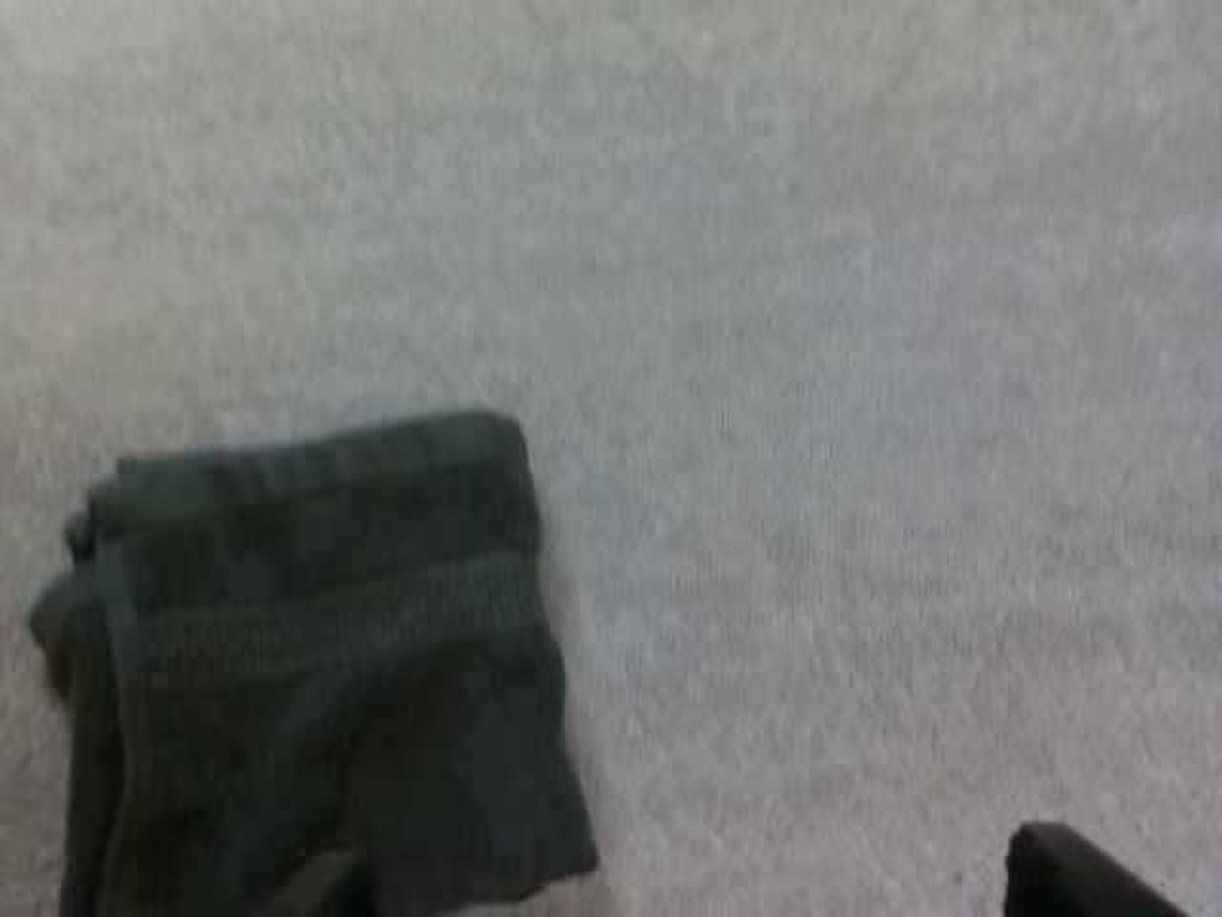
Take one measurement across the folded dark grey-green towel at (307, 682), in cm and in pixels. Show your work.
Physical size ≈ 13.5 cm
Edge pixels: (70, 716), (558, 648)
Size in pixels = √((558 − 70)² + (716 − 648)²) = 493 px
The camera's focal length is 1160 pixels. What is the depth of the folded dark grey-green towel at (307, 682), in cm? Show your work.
Distance = focal length × physical size ÷ size in pixels = 1160 × 13.5 ÷ 493 = 31.8 cm
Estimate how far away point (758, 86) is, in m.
0.41
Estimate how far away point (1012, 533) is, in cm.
37.6
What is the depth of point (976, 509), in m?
0.38
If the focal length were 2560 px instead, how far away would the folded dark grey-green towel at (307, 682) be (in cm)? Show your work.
Distance = focal length × physical size ÷ size in pixels = 2560 × 13.5 ÷ 493 = 70.1 cm
